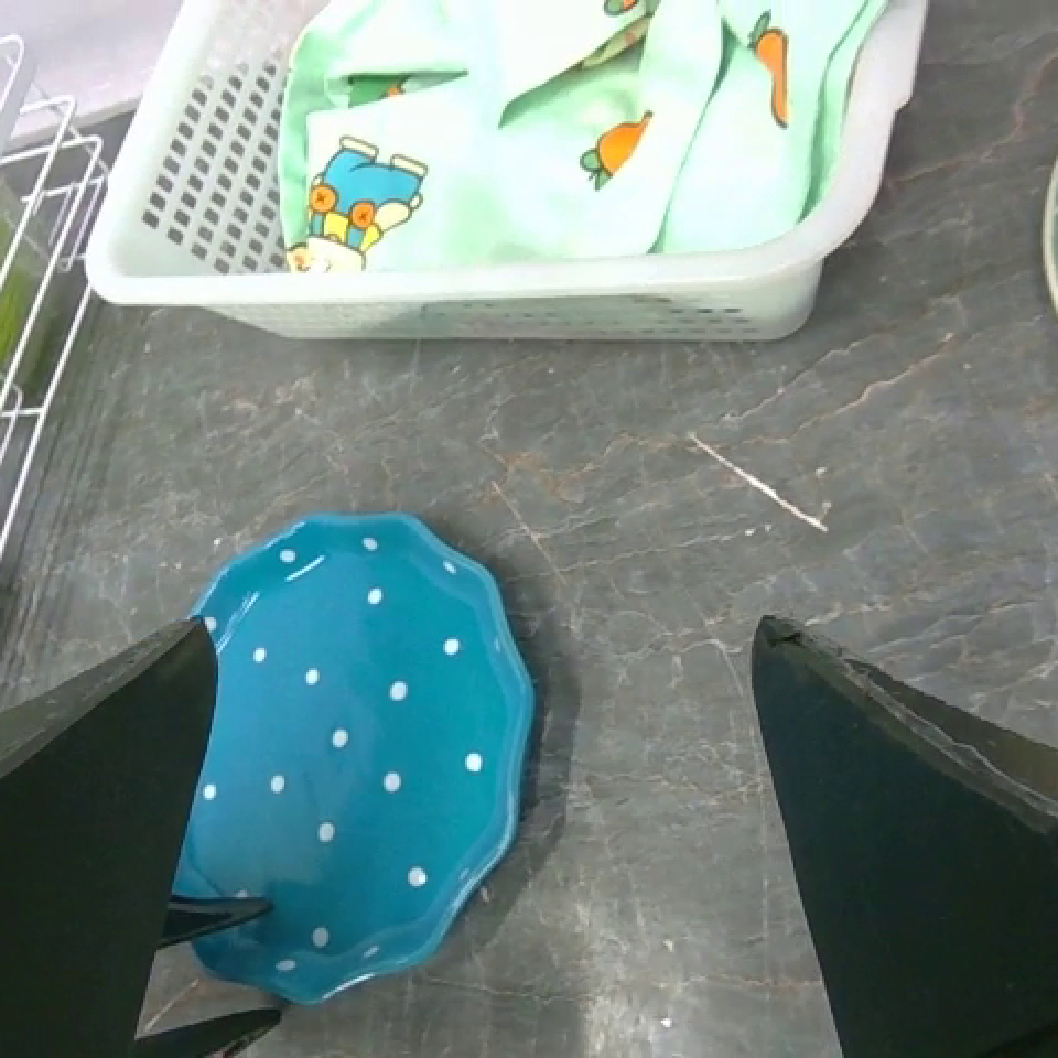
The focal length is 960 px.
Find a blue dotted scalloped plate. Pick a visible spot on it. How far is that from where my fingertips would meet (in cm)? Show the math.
Where the fingertips would meet: at (481, 639), depth ~ 15.0 cm
Blue dotted scalloped plate: at (355, 810), depth ~ 38.6 cm
Forward = object depth - fingertip depth = 38.6 - 15.0 = 23.6 cm
Right of the fingertips ~ -5.3 cm
Down from the fingertips ~ 9.6 cm
Straight-line distance = sqrt(forward**2 + right**2 + down**2) = sqrt(23.6**2 + (-5.3)**2 + 9.6**2) = 26.0 cm
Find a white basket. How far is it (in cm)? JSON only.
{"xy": [188, 236], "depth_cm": 46.5}
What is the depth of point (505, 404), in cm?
43.4
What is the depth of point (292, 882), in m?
0.387
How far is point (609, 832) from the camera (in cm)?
34.7
